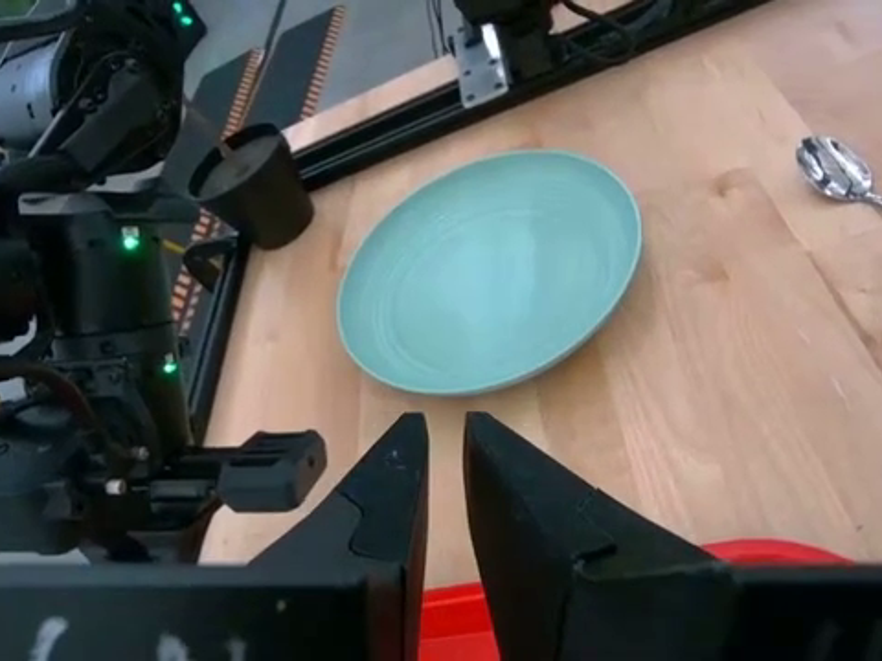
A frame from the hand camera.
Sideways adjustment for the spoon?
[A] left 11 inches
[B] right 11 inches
[B] right 11 inches
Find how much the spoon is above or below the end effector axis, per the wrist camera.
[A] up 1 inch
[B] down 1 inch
[A] up 1 inch
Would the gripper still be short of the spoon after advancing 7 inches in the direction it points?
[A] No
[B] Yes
[B] Yes
